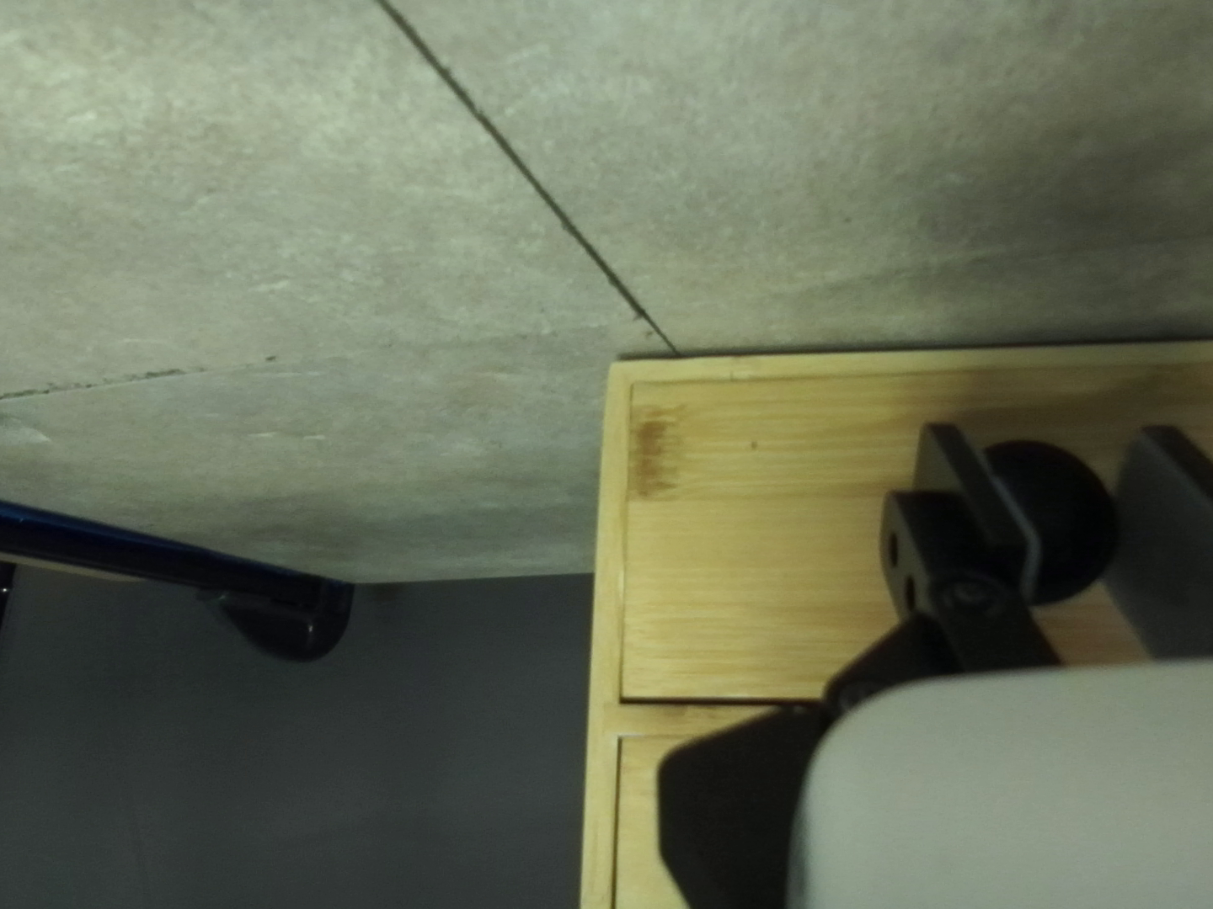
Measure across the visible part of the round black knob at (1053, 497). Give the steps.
Actual size ~ 2.8 cm
Edge pixels: (1038, 441), (1080, 590)
Size in pixels = sqrt((1080 - 1038)**2 + (590 - 441)**2) = 155 px
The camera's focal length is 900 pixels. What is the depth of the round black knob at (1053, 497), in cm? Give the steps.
Distance = focal length * actual size / size in pixels = 900 * 2.8 / 155 = 16.3 cm
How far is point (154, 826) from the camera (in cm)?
59.0
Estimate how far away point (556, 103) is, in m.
0.128
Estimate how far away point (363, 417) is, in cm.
26.1
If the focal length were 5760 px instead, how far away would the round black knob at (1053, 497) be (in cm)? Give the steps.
Distance = focal length * actual size / size in pixels = 5760 * 2.8 / 155 = 104.1 cm
